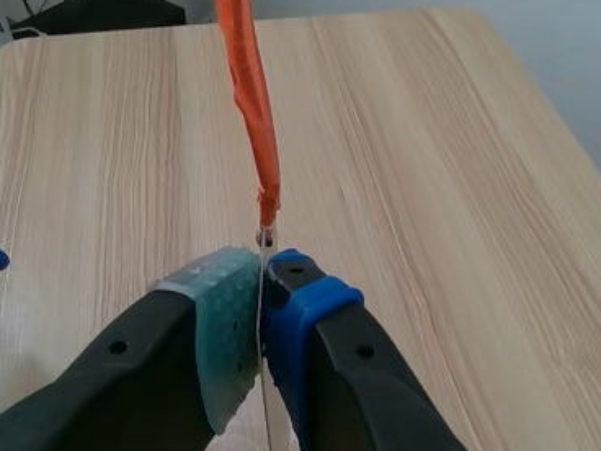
Out of the surface at column 329, row 260 and the surface at column 526, row 35, the one further from the camera is the surface at column 526, row 35.
The scene depth at the surface at column 503, row 195 is 0.595 m.
In camera coordinates, the surface at column 578, row 23 has a depth of 0.968 m.
